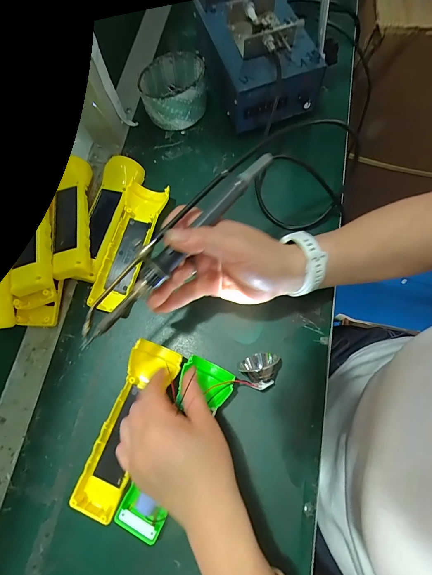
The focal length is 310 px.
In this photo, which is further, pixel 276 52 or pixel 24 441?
pixel 276 52

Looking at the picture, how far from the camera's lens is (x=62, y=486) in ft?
1.001

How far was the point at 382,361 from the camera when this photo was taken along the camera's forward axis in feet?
1.239

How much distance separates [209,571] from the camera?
21.7 cm

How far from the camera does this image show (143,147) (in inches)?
16.81

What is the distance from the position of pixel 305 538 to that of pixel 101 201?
0.415 m

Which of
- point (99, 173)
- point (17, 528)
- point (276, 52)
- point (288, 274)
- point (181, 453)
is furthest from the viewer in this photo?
point (99, 173)

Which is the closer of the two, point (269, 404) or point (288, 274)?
point (288, 274)

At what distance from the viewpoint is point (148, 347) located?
0.333 m

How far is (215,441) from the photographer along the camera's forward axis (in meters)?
0.244

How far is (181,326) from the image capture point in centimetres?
35.0

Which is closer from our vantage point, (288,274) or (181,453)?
(181,453)

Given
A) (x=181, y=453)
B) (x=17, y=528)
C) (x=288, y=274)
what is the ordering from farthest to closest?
(x=17, y=528) → (x=288, y=274) → (x=181, y=453)

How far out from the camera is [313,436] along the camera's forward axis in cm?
30.7

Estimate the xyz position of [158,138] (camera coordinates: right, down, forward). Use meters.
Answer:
(-0.081, -0.209, 0.431)

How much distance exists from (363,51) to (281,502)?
607 mm

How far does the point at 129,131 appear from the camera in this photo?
42.7cm

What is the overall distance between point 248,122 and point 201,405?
0.348 metres

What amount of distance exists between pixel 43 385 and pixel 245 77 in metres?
0.422

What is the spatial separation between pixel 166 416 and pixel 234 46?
426 millimetres

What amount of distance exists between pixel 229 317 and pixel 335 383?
19.4 centimetres

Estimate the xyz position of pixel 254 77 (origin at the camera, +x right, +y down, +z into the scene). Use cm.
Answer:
(4.6, -24.9, 36.5)

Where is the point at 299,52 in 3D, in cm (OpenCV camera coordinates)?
(10.0, -28.2, 36.9)
